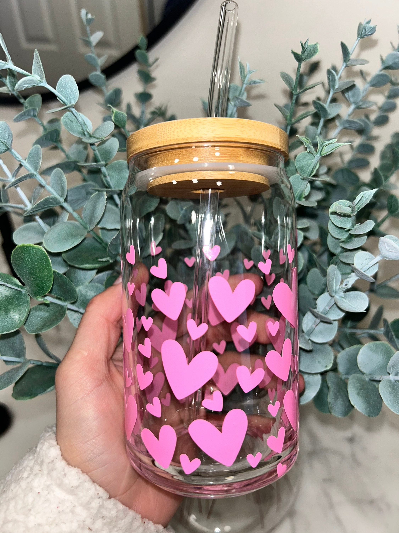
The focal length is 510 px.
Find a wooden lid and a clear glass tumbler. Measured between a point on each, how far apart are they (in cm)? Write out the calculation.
Wooden lid: pixel (207, 135), depth ≈ 19.3 cm
Clear glass tumbler: pixel (209, 307), depth ≈ 22.5 cm
Difference across the image ≈ 6.7 cm
Depth difference = 22.5 - 19.3 = 3.2 cm
Distance = √(difference across the image² + depth difference²) = √(6.7² + 3.2²) = 7.4 cm
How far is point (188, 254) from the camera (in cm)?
24.4
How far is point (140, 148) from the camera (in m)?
0.206
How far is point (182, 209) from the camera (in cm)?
23.2
